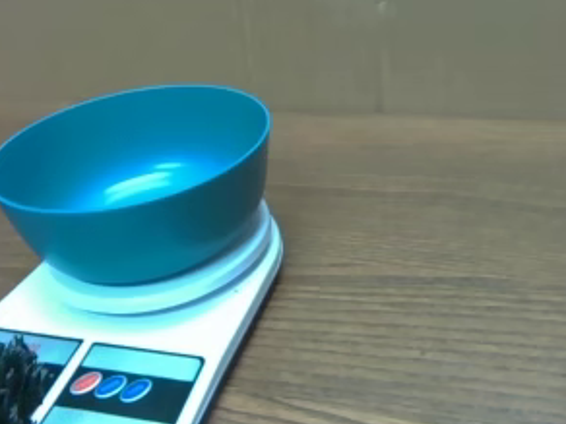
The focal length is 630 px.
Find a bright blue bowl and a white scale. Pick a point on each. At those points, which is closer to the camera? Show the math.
Bright blue bowl: pixel (125, 182), depth ≈ 44.9 cm
White scale: pixel (142, 343), depth ≈ 33.6 cm
Compare the depths: 33.6 < 44.9
Closer to the camera: white scale
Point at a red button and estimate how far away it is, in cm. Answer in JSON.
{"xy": [90, 380], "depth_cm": 31.8}
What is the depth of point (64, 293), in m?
0.359
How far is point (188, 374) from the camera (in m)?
0.315
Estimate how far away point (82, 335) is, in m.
0.344
